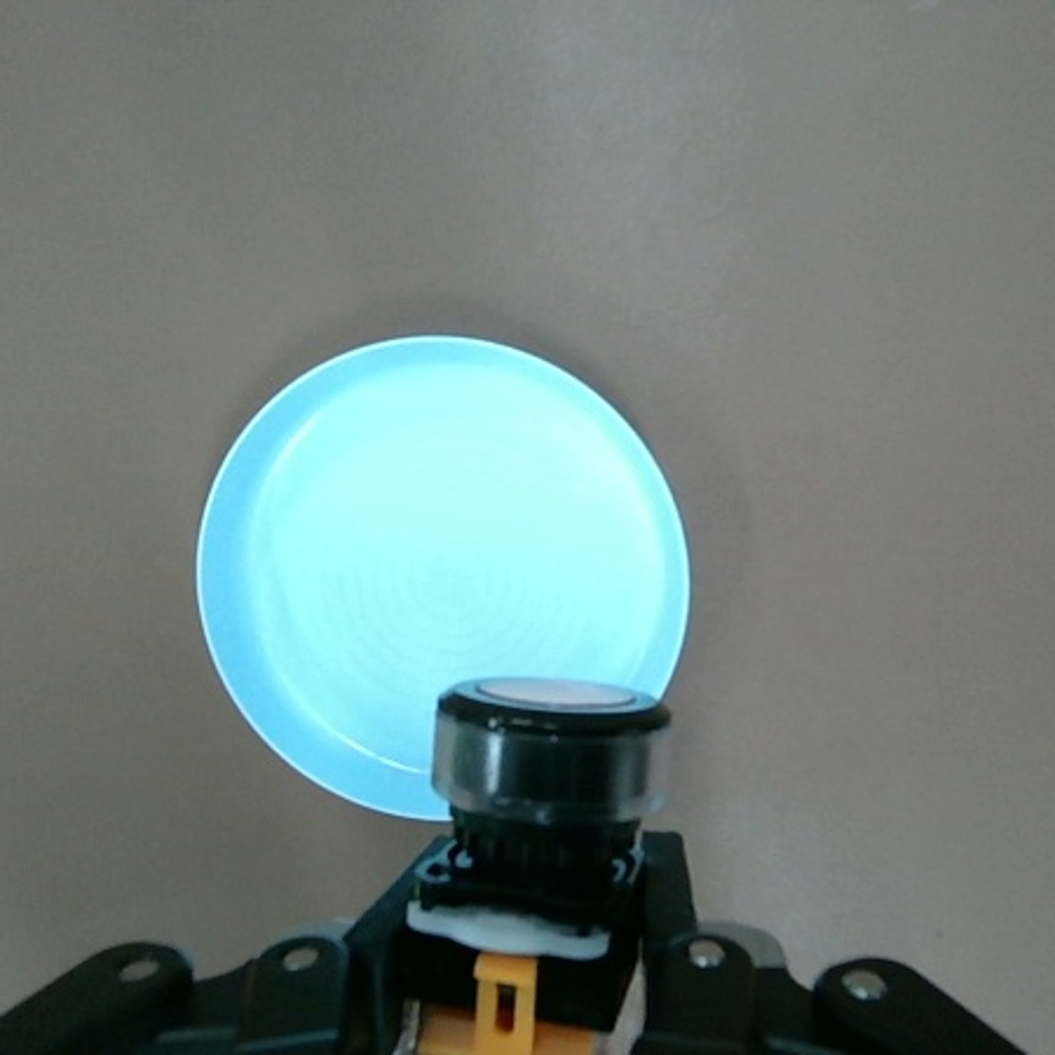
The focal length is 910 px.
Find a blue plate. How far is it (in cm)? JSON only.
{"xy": [434, 540], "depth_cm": 35.6}
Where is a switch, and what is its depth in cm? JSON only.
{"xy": [545, 763], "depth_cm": 12.4}
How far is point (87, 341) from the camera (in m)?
0.345
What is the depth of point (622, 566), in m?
0.356
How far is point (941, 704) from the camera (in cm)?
37.1
